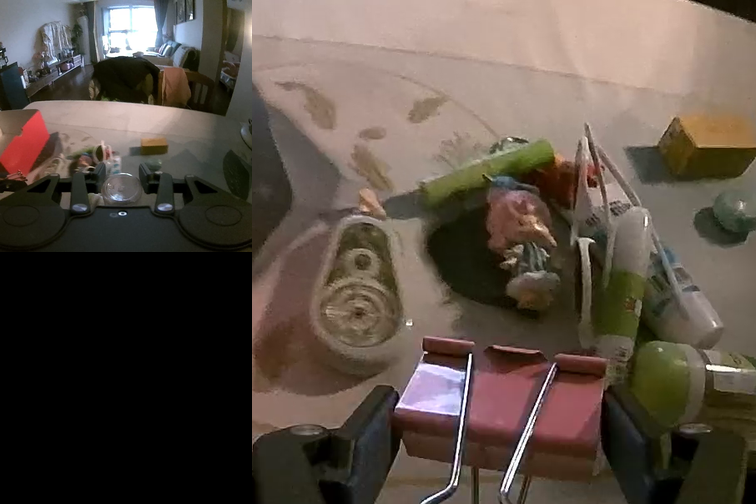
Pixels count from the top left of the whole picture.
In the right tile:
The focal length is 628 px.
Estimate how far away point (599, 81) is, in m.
0.46
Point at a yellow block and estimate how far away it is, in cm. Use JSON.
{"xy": [712, 146], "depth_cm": 40.3}
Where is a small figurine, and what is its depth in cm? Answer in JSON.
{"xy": [524, 238], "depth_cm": 31.5}
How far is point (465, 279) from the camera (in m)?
0.32
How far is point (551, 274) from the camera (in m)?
0.30
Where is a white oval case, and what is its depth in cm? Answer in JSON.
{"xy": [357, 296], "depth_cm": 28.1}
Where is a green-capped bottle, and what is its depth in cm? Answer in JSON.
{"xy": [707, 380], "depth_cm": 27.2}
